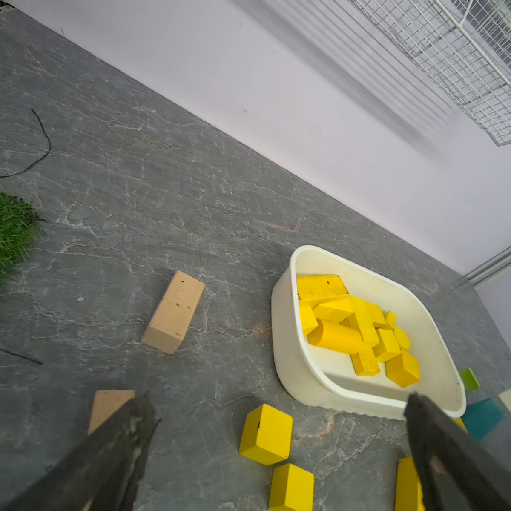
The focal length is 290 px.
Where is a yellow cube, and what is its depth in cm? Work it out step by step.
Location: (266, 433)
Endpoints: (243, 429), (290, 441)
Size in pixels = √((290 − 243)² + (441 − 429)²) = 49 px
Actual size ≈ 3.9 cm
Distance from the camera = focal length × actual size ÷ size in pixels = 290 × 3.9 ÷ 49 = 23.1 cm
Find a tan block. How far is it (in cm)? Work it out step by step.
Location: (173, 312)
Endpoints: (158, 305), (191, 322)
Size in pixels = √((191 − 158)² + (322 − 305)²) = 37 px
Actual size ≈ 3.0 cm
Distance from the camera = focal length × actual size ÷ size in pixels = 290 × 3.0 ÷ 37 = 23.5 cm
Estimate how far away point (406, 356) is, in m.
0.377
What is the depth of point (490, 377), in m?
0.547
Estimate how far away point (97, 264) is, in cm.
26.0
